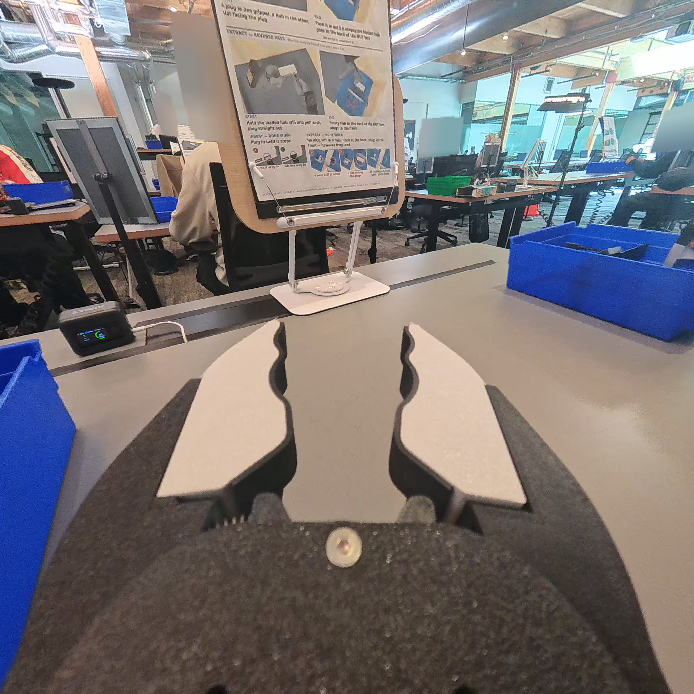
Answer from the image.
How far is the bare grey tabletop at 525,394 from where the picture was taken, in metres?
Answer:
0.340 m
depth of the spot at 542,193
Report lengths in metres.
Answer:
2.748 m
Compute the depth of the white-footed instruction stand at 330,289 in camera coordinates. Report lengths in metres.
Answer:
0.609 m
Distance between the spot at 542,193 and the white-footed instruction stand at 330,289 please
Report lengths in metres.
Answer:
3.137 m
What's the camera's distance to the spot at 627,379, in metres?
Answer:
0.356 m
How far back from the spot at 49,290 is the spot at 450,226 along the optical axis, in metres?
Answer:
3.235 m
